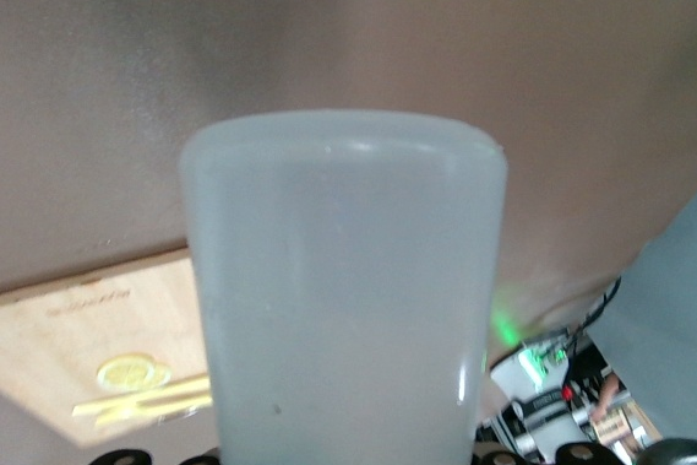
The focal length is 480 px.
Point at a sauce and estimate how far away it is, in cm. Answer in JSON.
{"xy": [344, 325], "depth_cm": 11.1}
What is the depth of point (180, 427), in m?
0.737
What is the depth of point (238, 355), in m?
0.112
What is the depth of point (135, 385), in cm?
57.5
